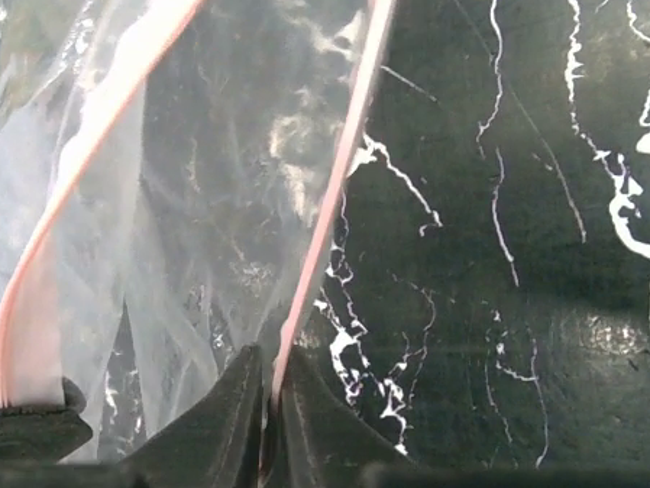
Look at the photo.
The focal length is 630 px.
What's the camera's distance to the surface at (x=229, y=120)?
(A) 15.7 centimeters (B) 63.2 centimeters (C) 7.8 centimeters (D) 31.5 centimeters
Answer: D
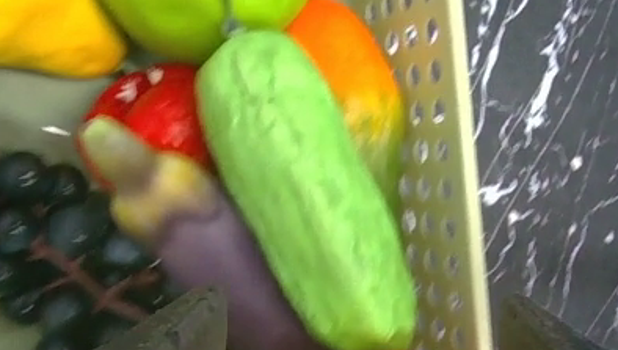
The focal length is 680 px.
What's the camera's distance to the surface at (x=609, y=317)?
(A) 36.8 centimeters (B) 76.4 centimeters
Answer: A
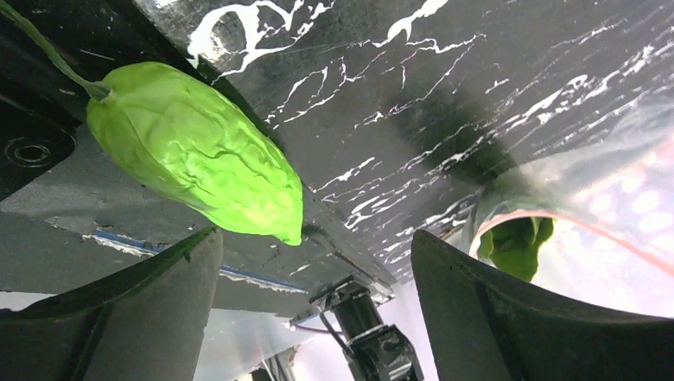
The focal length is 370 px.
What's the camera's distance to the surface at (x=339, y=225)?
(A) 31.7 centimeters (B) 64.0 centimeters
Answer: A
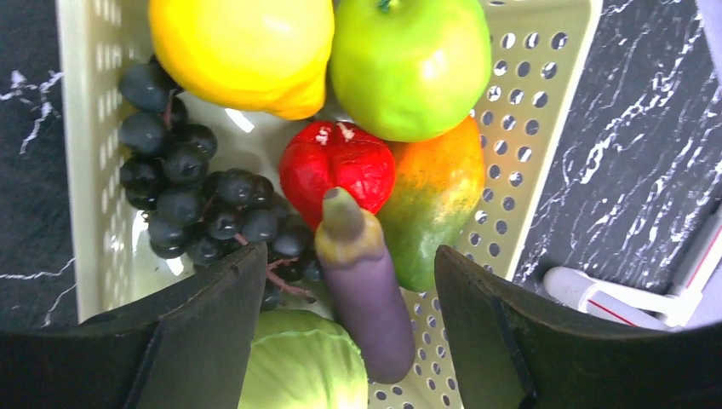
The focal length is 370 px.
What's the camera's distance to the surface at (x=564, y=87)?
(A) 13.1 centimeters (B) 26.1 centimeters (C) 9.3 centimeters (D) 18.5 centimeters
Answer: D
